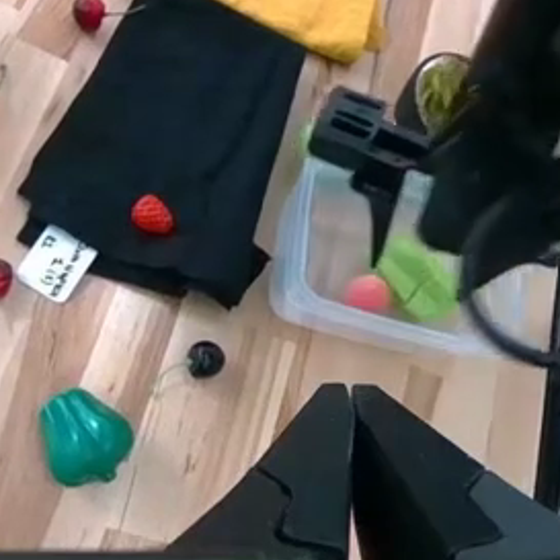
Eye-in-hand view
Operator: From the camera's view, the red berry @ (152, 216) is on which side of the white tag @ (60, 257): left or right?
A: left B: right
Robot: B
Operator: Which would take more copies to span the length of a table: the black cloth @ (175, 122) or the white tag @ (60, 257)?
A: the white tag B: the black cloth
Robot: A
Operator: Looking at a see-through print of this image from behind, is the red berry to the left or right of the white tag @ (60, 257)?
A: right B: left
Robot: B
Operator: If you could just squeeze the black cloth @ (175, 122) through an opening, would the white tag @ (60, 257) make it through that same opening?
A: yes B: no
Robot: A
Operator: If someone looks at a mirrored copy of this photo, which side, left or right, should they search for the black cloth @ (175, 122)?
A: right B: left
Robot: A
